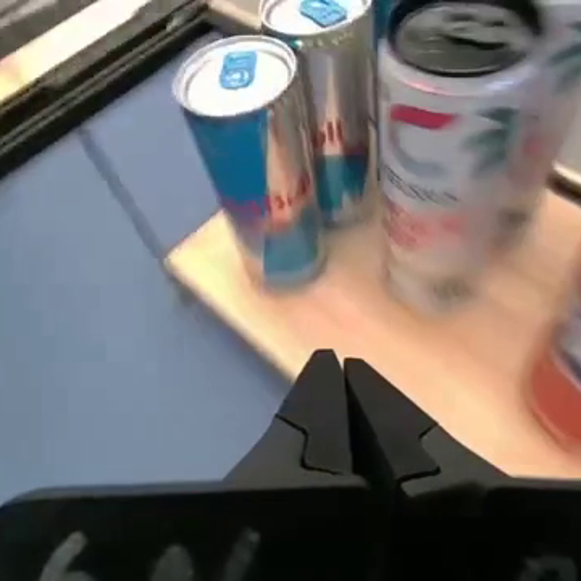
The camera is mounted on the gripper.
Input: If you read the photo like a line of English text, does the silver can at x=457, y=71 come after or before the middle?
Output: After.
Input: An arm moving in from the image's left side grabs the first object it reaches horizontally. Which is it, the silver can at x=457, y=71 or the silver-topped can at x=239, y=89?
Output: The silver-topped can.
